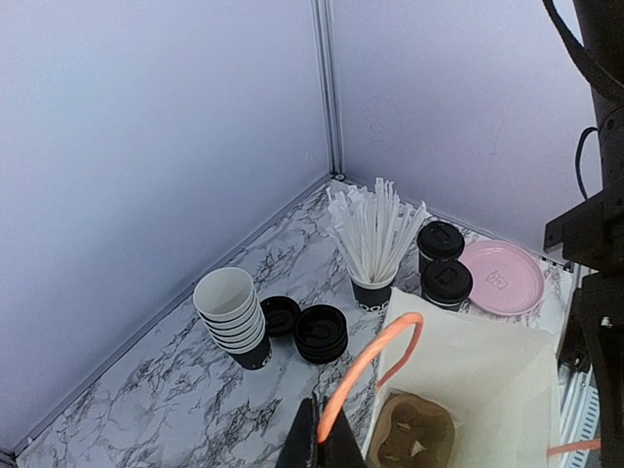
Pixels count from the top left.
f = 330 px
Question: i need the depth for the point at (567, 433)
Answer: ~0.370 m

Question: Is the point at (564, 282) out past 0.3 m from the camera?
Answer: yes

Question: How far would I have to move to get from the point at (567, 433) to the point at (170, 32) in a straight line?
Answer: ~0.965 m

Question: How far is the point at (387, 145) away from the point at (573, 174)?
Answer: ~0.480 m

